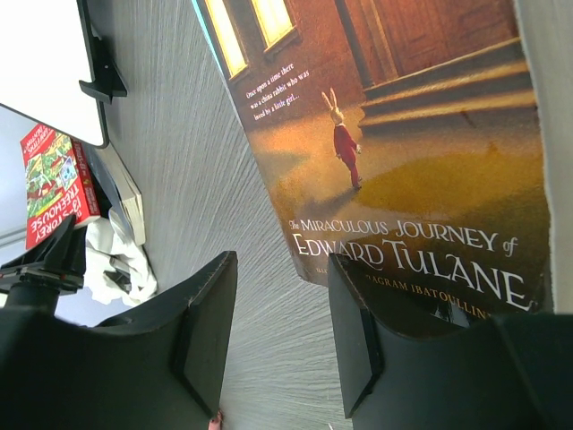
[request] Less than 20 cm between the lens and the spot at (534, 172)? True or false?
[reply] True
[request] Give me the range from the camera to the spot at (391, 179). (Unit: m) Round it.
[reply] 0.11 m
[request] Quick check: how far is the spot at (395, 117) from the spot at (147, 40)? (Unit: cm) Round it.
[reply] 23 cm
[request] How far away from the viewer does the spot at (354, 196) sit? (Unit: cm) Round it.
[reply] 12 cm
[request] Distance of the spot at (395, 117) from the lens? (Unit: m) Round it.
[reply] 0.10 m
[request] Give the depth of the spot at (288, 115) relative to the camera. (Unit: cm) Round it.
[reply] 14 cm
